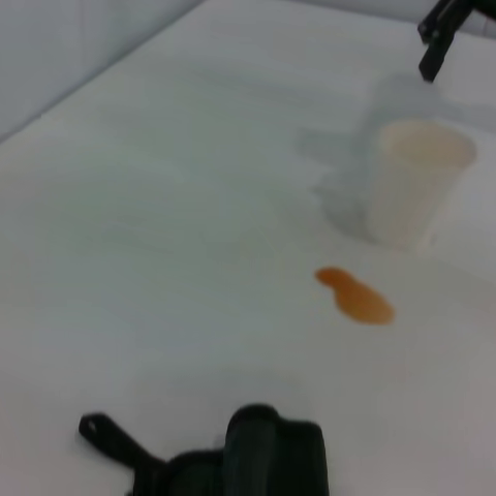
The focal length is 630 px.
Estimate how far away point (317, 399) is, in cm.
37.8
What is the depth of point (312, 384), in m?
0.386
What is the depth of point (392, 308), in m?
0.441
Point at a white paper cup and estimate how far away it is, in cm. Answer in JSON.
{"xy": [423, 155], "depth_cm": 47.7}
